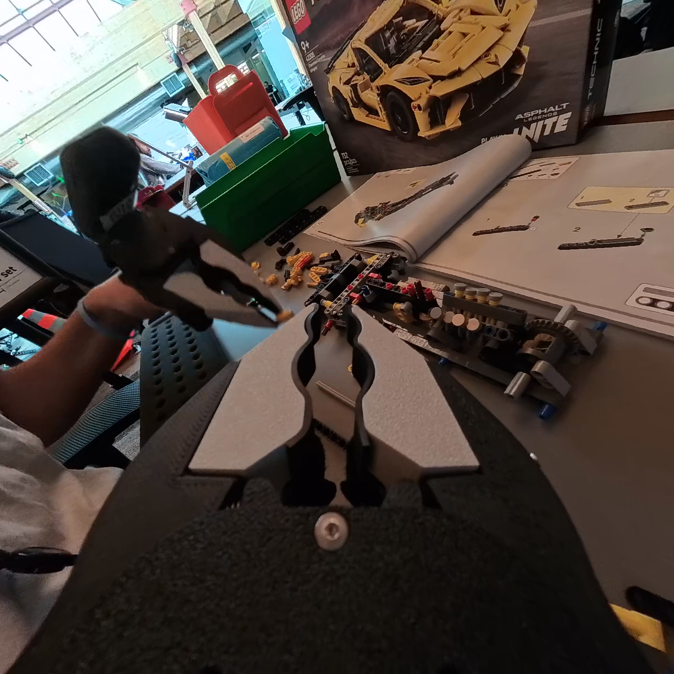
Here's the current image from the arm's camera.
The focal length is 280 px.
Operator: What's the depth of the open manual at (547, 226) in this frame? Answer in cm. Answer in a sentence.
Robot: Along the camera's viewing axis, the open manual at (547, 226) is 24.3 centimeters out.
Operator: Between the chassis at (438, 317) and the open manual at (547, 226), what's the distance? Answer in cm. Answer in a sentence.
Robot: The vector from the chassis at (438, 317) to the open manual at (547, 226) has a length of 15.1 centimeters.
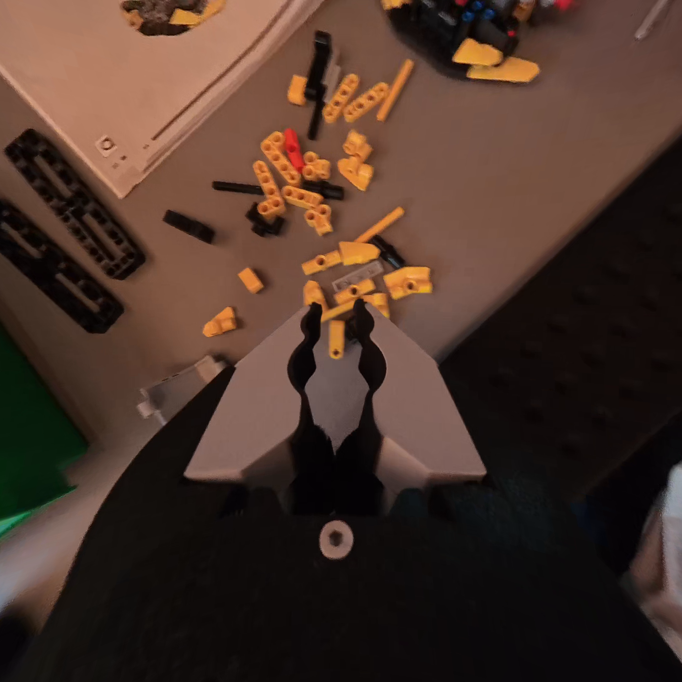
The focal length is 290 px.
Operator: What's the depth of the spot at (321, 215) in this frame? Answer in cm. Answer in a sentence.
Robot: Along the camera's viewing axis, the spot at (321, 215) is 17.3 centimeters out.
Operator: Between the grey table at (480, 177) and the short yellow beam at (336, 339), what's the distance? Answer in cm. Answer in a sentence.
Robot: The vector from the grey table at (480, 177) to the short yellow beam at (336, 339) has a length of 13.5 centimeters.
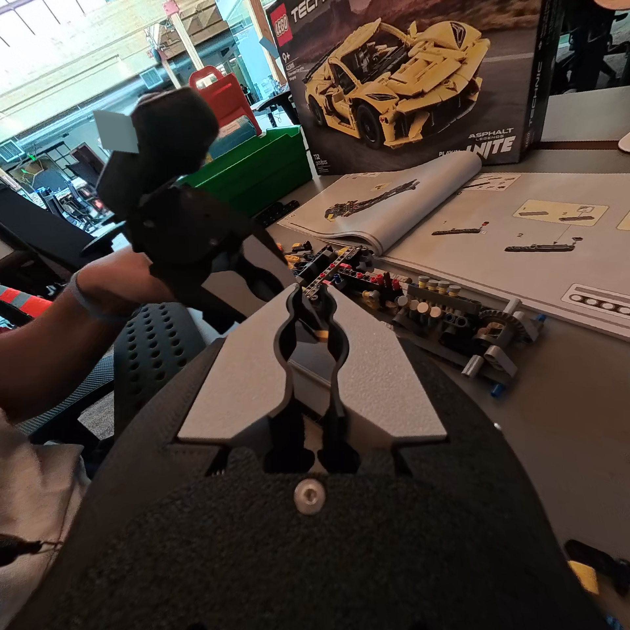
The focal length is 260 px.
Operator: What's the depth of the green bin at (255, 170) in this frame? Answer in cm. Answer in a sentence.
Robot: Along the camera's viewing axis, the green bin at (255, 170) is 52.9 centimeters out.
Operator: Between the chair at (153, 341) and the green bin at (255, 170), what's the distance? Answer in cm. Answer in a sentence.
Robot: The vector from the chair at (153, 341) to the green bin at (255, 170) has a length of 39.0 centimeters.
